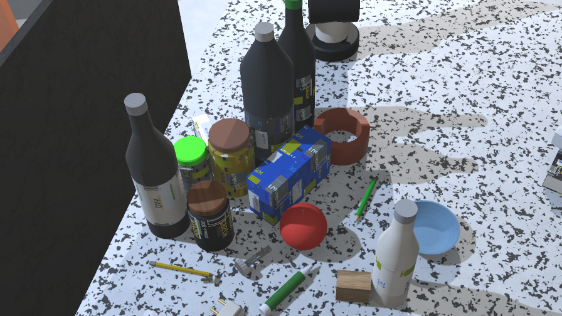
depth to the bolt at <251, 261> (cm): 103.2
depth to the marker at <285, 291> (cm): 99.5
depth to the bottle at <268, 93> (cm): 100.8
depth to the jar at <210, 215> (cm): 98.7
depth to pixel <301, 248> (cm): 103.0
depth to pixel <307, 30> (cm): 139.2
